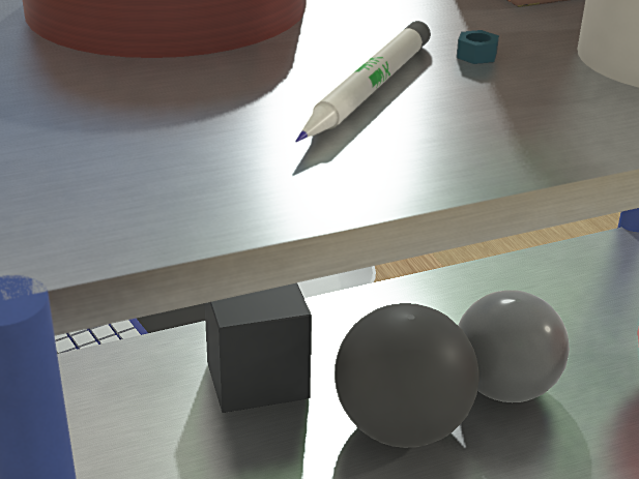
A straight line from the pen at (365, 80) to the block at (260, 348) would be 215 millimeters long.
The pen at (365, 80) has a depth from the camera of 308 millimeters.
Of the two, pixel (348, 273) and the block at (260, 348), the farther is pixel (348, 273).
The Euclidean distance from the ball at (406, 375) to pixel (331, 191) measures 202 millimeters.
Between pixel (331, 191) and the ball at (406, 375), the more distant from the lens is the ball at (406, 375).
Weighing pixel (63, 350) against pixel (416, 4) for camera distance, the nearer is pixel (416, 4).
